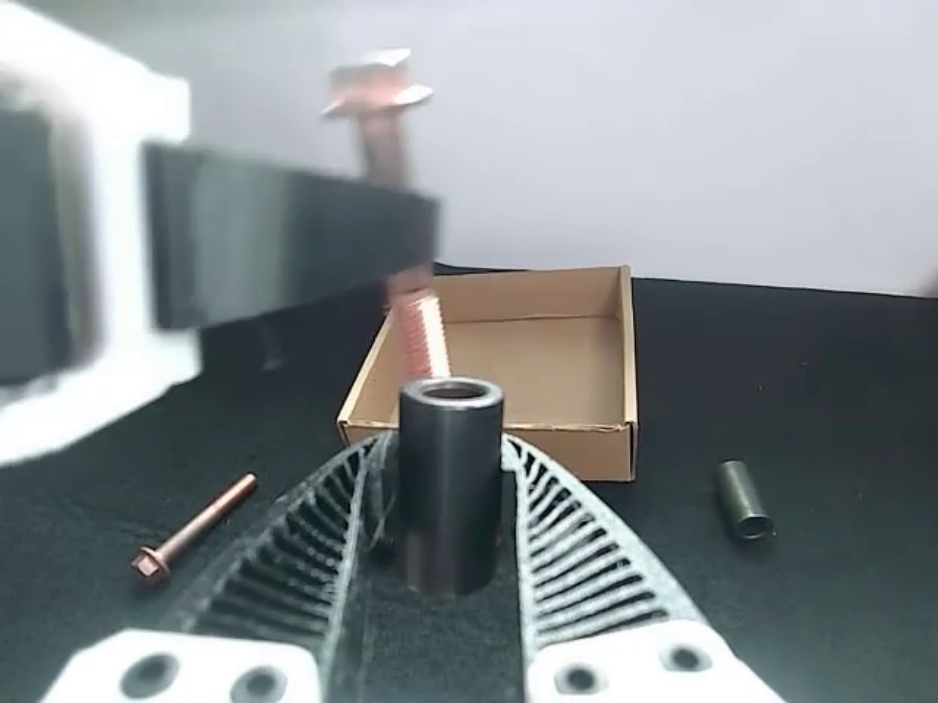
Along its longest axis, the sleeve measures 40 mm.
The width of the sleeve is 19 mm.
